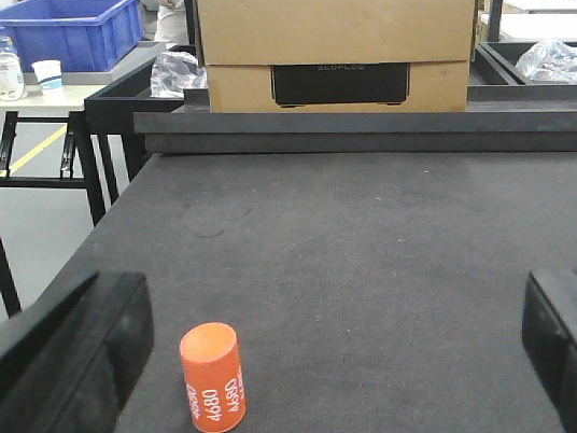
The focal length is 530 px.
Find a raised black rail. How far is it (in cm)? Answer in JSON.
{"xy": [409, 126], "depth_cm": 93.1}
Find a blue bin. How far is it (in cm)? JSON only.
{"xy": [75, 27], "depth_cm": 142.7}
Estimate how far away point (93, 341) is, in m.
0.086
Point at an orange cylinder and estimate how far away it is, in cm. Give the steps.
Pixel: (212, 378)
Opposite edges: (185, 382), (242, 373)
Size in pixels = √((242 - 185)² + (382 - 373)²) = 58 px
True size ≈ 4.5 cm
Depth = focal length × true size / size in pixels = 530 × 4.5 / 58 = 41.1 cm
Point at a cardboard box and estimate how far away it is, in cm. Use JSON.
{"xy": [336, 39], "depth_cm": 89.3}
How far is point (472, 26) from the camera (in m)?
0.898
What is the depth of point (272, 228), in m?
0.731
